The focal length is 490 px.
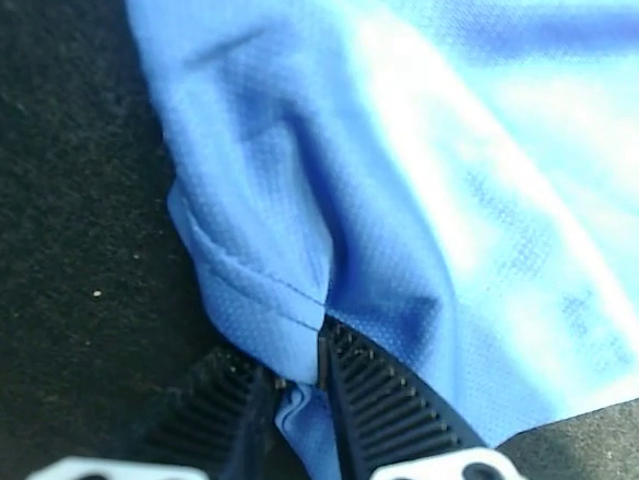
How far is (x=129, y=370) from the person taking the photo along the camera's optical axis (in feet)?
0.43

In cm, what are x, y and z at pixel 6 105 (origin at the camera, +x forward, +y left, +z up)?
(10.7, 6.7, 2.9)

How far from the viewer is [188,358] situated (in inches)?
5.18

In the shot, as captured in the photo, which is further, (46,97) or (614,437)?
(614,437)

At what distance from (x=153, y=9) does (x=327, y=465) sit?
0.12m

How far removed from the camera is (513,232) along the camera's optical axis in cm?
12.2

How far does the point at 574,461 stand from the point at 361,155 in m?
0.12

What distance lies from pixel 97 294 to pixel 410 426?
0.268ft

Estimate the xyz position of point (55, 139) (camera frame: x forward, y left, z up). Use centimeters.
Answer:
(11.0, 5.8, 2.2)

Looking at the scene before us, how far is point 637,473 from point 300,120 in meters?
0.15

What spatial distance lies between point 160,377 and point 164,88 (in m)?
0.08

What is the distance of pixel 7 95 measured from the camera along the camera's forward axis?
10.6cm

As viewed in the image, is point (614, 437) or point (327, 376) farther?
point (614, 437)

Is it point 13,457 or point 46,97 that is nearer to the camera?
point 46,97

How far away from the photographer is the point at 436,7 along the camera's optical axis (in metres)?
0.10

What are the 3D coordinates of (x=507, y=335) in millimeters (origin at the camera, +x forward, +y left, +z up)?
(129, -49, -25)

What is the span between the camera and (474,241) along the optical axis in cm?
12.2

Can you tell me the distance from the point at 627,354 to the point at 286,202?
9.7 cm

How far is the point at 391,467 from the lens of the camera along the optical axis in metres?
0.08

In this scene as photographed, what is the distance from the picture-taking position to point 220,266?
0.361 feet

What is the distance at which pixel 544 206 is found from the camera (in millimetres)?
120
